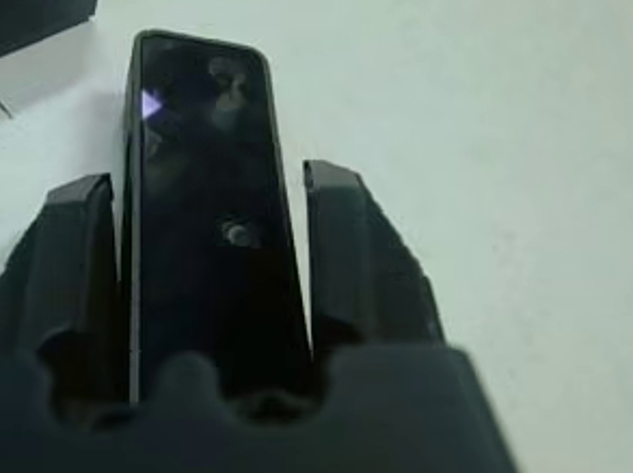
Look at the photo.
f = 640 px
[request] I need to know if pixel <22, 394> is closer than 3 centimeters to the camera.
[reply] no
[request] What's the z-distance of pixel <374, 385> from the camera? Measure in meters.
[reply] Pixel <374, 385> sits about 0.063 meters away.
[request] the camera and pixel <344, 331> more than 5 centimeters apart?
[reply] yes
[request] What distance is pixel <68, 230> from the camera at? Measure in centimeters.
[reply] About 9.0 centimeters from the camera.
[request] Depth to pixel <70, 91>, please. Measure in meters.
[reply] The depth is 0.138 meters.
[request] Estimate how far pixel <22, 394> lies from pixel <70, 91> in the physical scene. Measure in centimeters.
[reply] Somewhere around 9.7 centimeters.
